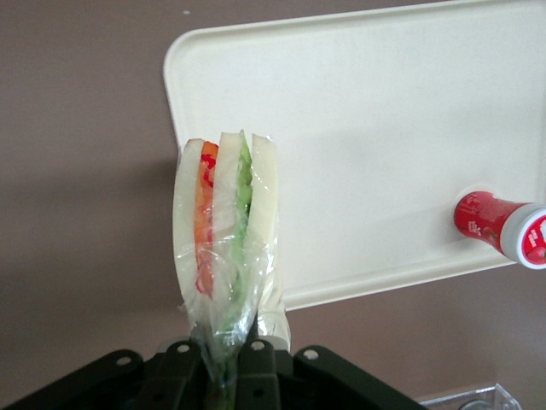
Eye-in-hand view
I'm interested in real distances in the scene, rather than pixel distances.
dist the point at (286, 26) to the point at (391, 365): 0.38 meters
the point at (403, 321)–the point at (90, 208) distance: 0.35 meters
sensor-to-point at (455, 119) distance: 0.33 meters
the point at (391, 365) depth (from camera): 0.40 meters
